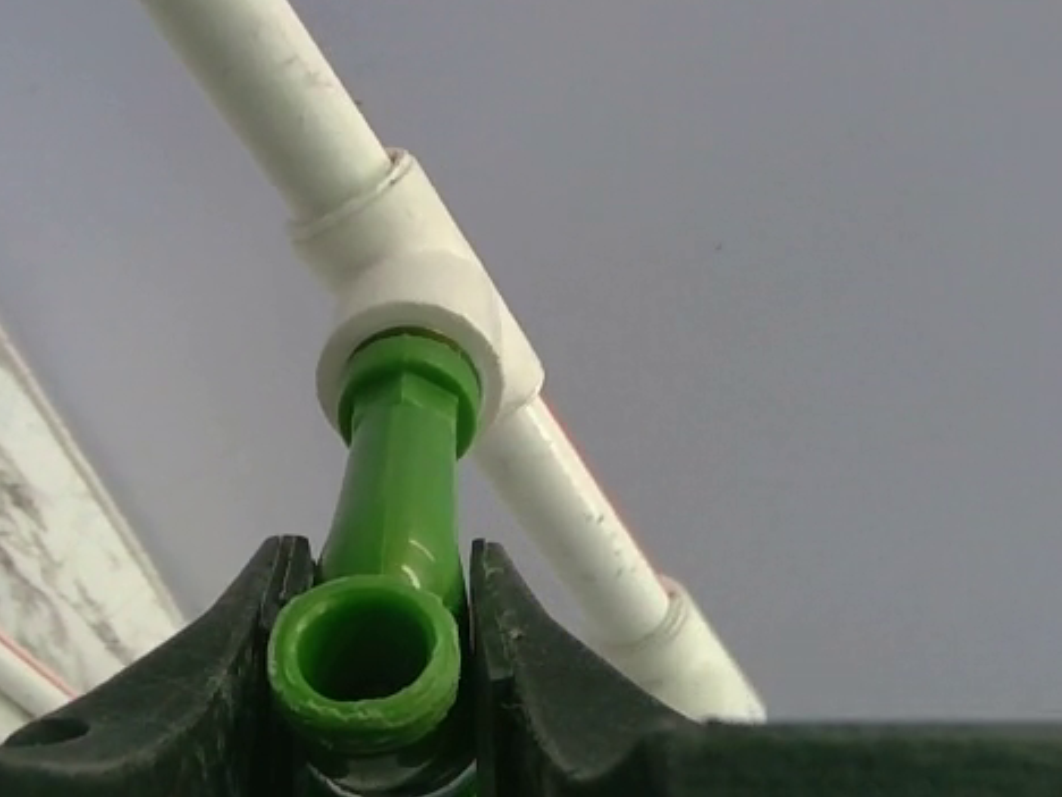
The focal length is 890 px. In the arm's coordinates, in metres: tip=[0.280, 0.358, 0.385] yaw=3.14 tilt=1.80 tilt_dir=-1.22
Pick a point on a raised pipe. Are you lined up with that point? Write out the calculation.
Raised pipe: pixel (218, 32)
Where the gripper would land if lowered straight down: (394, 563)
Gap right in the image ~ -0.086 m
Gap up in the image ~ 0.063 m
Image right, in the arm's axes = (cos(yaw), sin(yaw)) = (cos(3.14), sin(3.14)) = (-1.000, 0.002)
Image up, in the arm's axes = (-sin(yaw), cos(yaw)) = (-0.002, -1.000)
Move = gap right * image right + gap up * image up = -0.086 * (-1.000, 0.002) + 0.063 * (-0.002, -1.000) = (0.086, -0.063) m
Goal = tip + move = (0.280, 0.358) + (0.086, -0.063) = (0.366, 0.295) m
Length of the move = sqrt(0.086**2 + (-0.063)**2) = 0.107 m
Lined up (within 0.02 m)? 0.107 >= 0.02, so no
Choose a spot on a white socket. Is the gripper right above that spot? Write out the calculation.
White socket: pixel (418, 316)
Where the gripper would land if lowered straight down: (394, 563)
Gap right in the image ~ -0.022 m (as if seen from straight overhead; perspective puts the point's pixel right of the landing spot)
Gap up in the image ~ 0.043 m
Image right, in the arm's axes = (cos(yaw), sin(yaw)) = (cos(3.14), sin(3.14)) = (-1.000, 0.002)
Image up, in the arm's axes = (-sin(yaw), cos(yaw)) = (-0.002, -1.000)
Move = gap right * image right + gap up * image up = -0.022 * (-1.000, 0.002) + 0.043 * (-0.002, -1.000) = (0.022, -0.043) m
Goal = tip + move = (0.280, 0.358) + (0.022, -0.043) = (0.302, 0.315) m
Length of the move = sqrt(0.022**2 + (-0.043)**2) = 0.048 m
Lined up (within 0.02 m)? 0.048 >= 0.02, so no
